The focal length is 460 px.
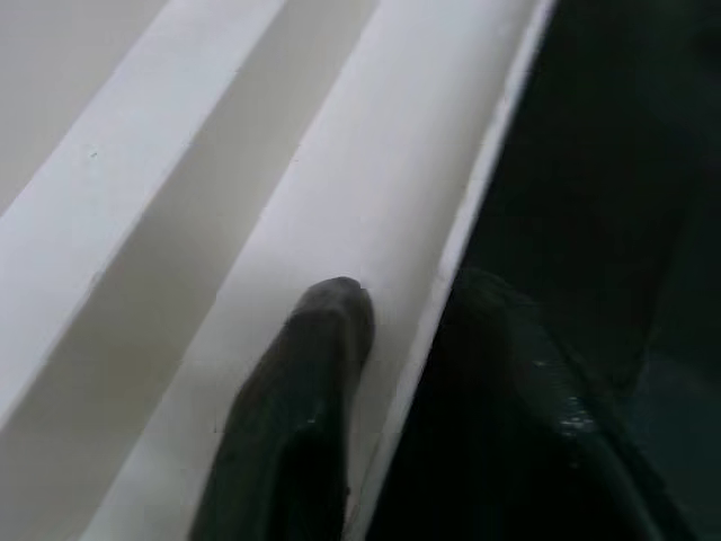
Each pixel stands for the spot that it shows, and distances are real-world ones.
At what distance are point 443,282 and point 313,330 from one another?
2.4 centimetres

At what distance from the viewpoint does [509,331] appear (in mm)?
68

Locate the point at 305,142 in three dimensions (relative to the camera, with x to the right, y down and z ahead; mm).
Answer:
(-20, -42, 151)

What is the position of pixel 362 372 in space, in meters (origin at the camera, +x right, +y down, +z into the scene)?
(0.000, 0.017, 0.077)

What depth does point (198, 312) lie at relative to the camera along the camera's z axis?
12.5 cm

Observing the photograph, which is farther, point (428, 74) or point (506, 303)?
point (428, 74)

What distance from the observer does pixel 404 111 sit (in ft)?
0.463

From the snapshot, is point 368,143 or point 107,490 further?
point 368,143

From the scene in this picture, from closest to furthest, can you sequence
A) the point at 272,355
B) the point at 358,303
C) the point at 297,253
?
the point at 272,355 → the point at 358,303 → the point at 297,253

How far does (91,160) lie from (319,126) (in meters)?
0.076

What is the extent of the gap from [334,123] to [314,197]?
2.7 cm

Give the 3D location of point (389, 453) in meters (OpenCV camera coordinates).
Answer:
(0.003, 0.026, 0.064)

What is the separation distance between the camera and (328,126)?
0.150 metres

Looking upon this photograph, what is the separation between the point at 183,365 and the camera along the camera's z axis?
120 millimetres

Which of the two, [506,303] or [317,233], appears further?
[317,233]

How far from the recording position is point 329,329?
0.224 ft

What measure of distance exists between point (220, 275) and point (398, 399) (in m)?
0.078

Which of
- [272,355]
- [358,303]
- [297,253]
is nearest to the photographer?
[272,355]

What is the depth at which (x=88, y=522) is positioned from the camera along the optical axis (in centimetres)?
10.7

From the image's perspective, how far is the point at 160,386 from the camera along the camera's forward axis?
0.382 feet

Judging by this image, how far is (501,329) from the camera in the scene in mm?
69

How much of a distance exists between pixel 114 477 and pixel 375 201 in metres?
0.099

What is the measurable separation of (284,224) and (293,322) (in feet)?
0.232
